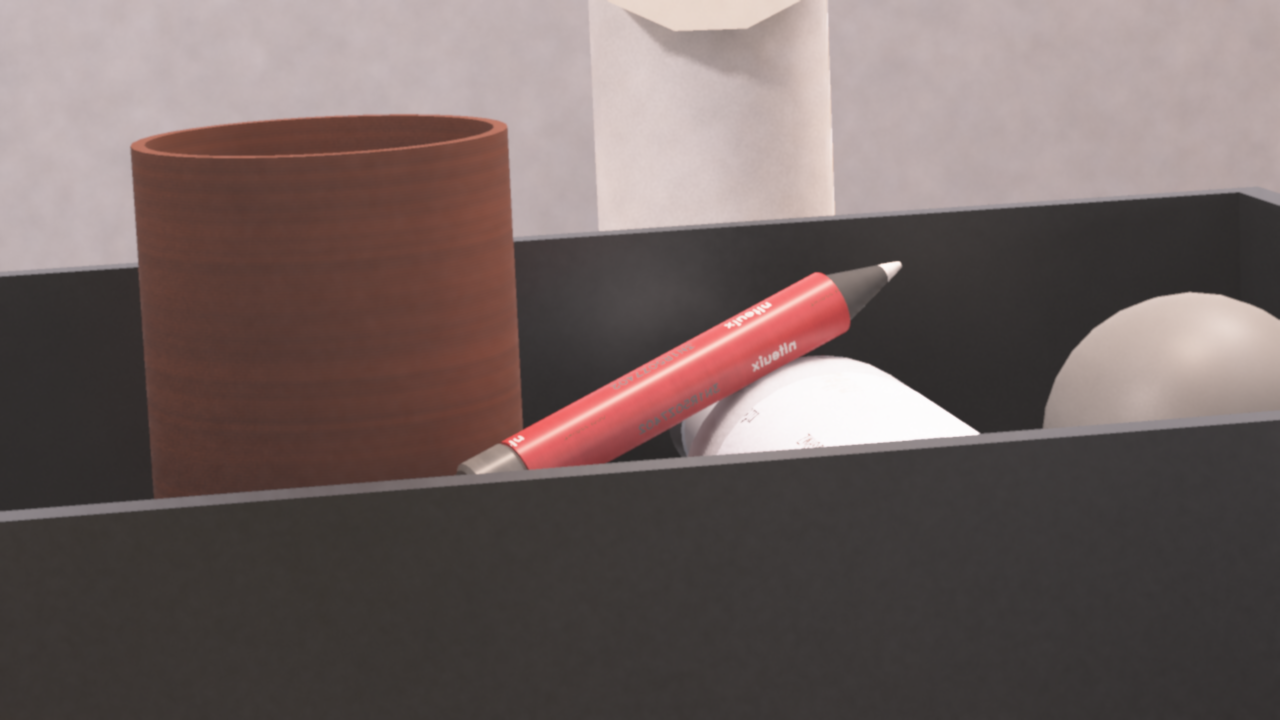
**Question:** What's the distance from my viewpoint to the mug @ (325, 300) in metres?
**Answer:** 0.745

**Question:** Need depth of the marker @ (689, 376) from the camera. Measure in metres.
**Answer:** 0.755

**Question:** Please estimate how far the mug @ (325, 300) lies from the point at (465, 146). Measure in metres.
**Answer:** 0.045

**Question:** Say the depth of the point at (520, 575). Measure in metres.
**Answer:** 0.601

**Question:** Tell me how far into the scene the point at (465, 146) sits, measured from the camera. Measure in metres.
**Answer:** 0.756

